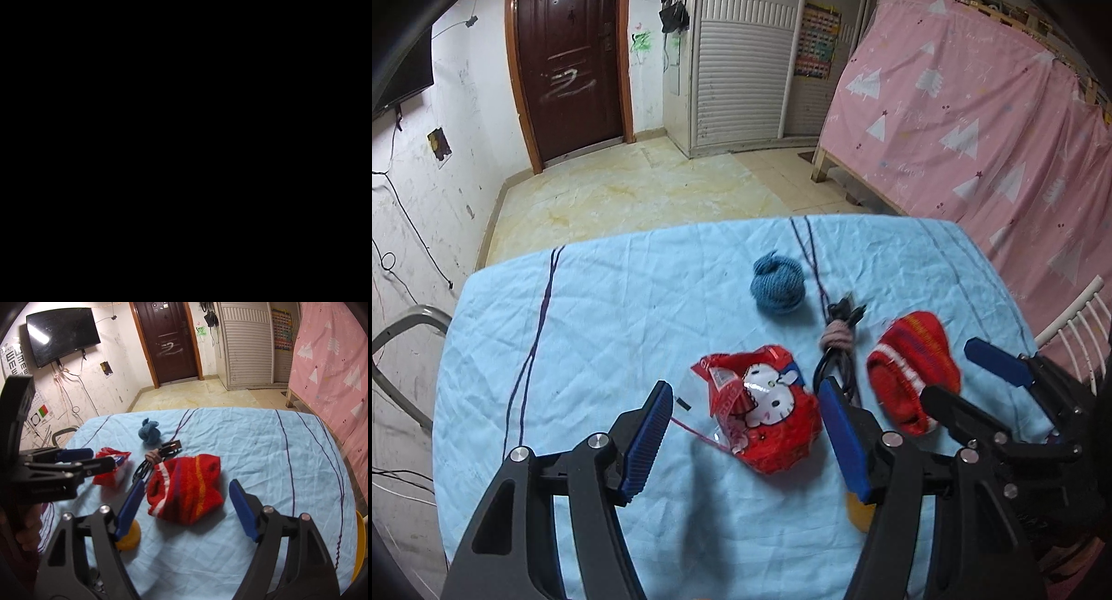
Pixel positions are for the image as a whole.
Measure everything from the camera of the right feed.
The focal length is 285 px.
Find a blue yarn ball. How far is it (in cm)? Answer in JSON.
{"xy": [779, 287], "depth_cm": 16.7}
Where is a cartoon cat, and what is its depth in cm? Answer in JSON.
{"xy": [765, 416], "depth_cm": 12.0}
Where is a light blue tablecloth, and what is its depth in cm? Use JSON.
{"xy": [603, 333], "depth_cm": 16.2}
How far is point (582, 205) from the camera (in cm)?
140.7
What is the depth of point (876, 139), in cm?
117.6
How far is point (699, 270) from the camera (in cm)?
19.7
